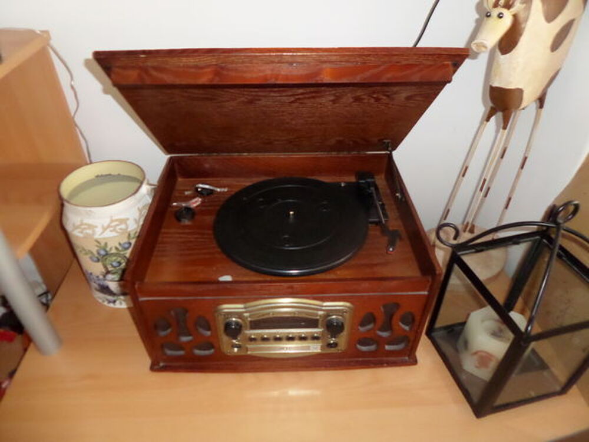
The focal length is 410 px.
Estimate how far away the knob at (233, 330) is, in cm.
65.8
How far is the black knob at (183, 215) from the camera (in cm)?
77.1
